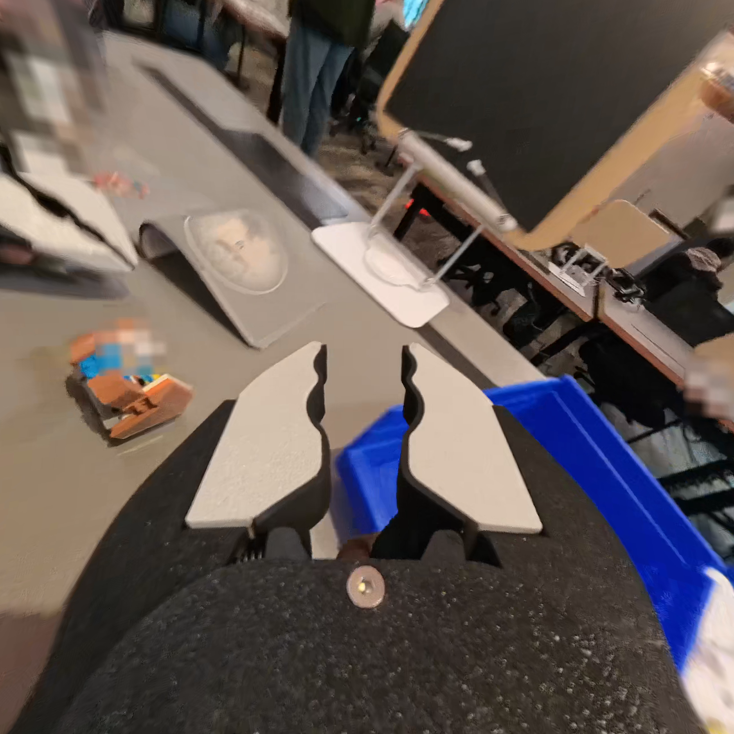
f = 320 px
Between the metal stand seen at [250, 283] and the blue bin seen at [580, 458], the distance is 42 centimetres.
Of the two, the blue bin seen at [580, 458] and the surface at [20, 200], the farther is the blue bin seen at [580, 458].
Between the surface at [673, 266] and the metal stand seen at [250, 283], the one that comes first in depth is the metal stand seen at [250, 283].
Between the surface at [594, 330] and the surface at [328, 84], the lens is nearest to the surface at [594, 330].
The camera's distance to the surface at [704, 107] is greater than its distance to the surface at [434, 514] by 451 centimetres.
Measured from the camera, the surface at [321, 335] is 37 centimetres away.
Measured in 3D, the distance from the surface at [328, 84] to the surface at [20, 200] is 240 centimetres.
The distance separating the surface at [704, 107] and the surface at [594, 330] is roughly 592 centimetres.
